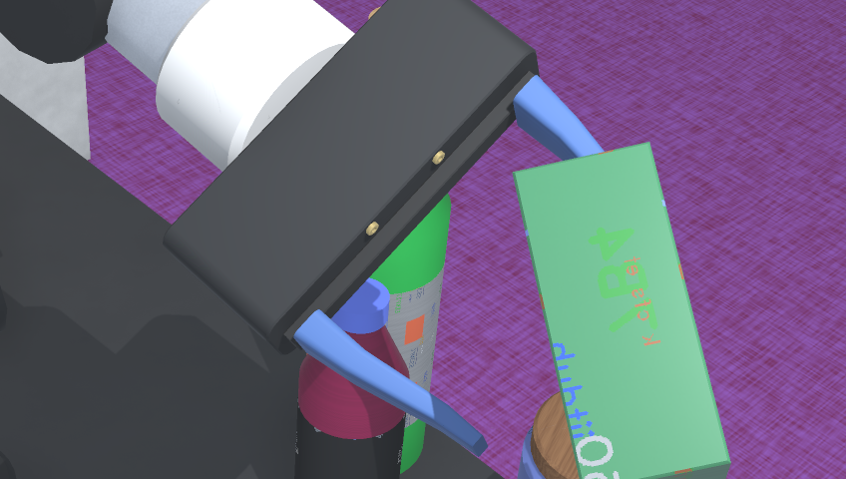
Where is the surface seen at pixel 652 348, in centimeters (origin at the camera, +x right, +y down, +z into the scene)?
(6.4, 3.0, 41.8)

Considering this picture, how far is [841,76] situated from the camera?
9.522ft

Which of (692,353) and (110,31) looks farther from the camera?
(110,31)

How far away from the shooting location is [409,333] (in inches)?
33.75

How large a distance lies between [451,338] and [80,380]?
127.5 centimetres

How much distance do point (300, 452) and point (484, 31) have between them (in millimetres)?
362

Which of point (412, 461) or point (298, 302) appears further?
point (412, 461)

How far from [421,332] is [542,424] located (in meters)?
0.113

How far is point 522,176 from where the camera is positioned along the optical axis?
43.9 cm

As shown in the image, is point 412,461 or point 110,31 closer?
point 110,31

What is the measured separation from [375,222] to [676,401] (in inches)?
5.76

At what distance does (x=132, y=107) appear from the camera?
262.1 cm

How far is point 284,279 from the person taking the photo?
514mm

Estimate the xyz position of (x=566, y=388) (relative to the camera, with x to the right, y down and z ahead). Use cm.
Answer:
(4.0, 4.1, 41.8)

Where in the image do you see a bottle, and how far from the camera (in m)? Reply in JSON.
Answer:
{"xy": [346, 412], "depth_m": 0.787}

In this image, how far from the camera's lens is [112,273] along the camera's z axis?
3.469 feet

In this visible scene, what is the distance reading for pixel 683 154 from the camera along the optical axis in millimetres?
2648

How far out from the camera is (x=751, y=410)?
7.057ft
